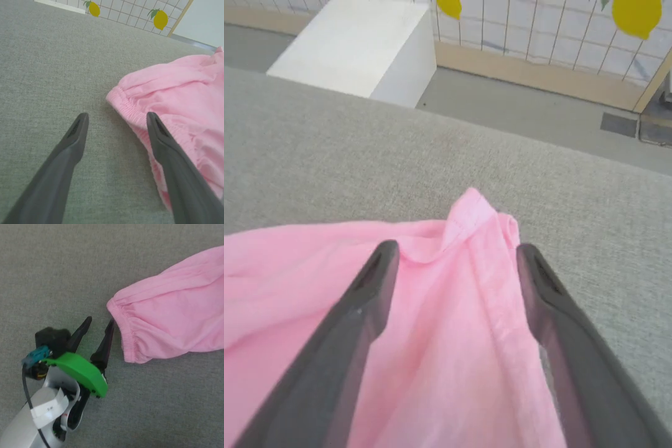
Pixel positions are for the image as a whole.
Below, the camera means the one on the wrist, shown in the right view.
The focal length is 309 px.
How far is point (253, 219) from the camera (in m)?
0.17
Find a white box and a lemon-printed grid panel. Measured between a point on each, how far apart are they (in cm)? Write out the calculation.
White box: pixel (360, 49), depth: about 56.9 cm
Lemon-printed grid panel: pixel (577, 37), depth: about 55.7 cm
Difference across the image: about 40.2 cm
Depth difference = 56.9 - 55.7 = 1.2 cm
Straight-line distance = sqrt(difference across the image^2 + depth difference^2) = sqrt(40.2^2 + 1.2^2) = 40.2 cm
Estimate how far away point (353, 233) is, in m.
0.16
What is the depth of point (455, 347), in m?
0.13
